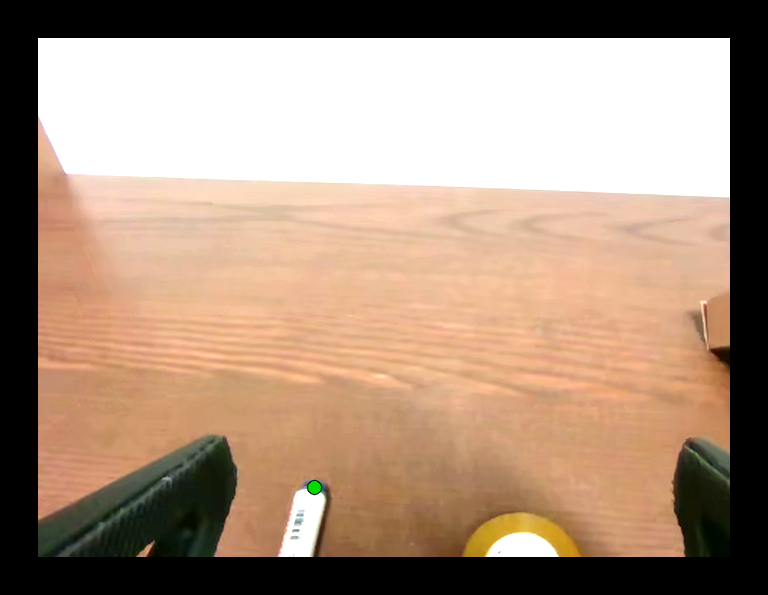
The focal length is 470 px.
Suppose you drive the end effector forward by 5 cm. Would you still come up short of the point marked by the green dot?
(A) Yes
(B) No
A
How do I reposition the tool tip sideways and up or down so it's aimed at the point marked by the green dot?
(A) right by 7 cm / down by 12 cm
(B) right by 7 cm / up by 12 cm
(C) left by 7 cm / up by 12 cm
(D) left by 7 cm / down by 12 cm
D
